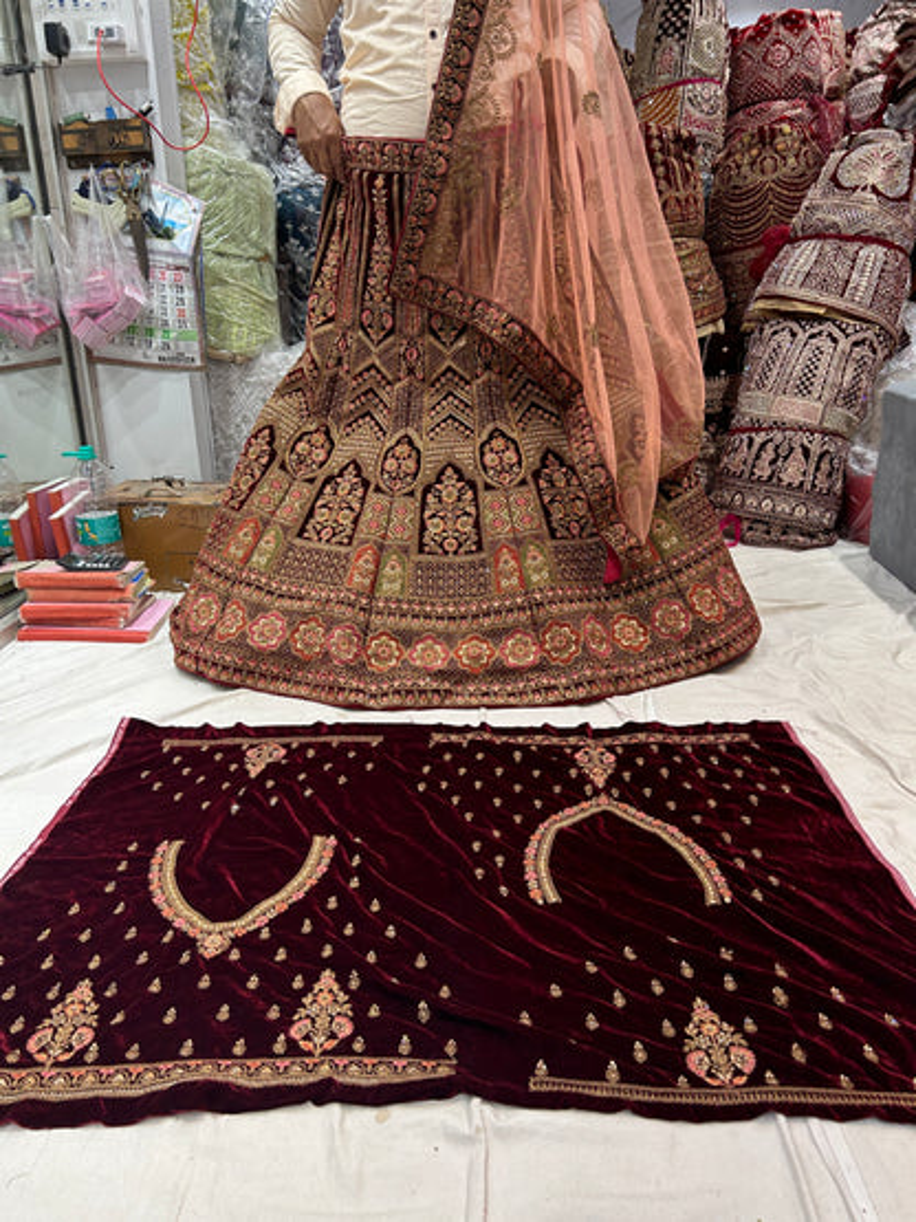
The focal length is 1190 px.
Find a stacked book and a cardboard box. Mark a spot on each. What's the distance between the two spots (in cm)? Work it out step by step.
Stacked book: at (89, 604), depth ~ 230.4 cm
Cardboard box: at (166, 525), depth ~ 250.3 cm
Difference across the image ~ 19.6 cm
Depth difference = 250.3 - 230.4 = 19.9 cm
Distance = sqrt(difference across the image**2 + depth difference**2) = sqrt(19.6**2 + 19.9**2) = 27.9 cm
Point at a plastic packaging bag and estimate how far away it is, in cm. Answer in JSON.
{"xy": [97, 276], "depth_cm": 280.9}
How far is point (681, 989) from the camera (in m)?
1.427
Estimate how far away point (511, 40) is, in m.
1.894
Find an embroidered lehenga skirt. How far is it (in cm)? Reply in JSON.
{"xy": [437, 516], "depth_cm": 204.7}
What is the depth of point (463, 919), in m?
1.519
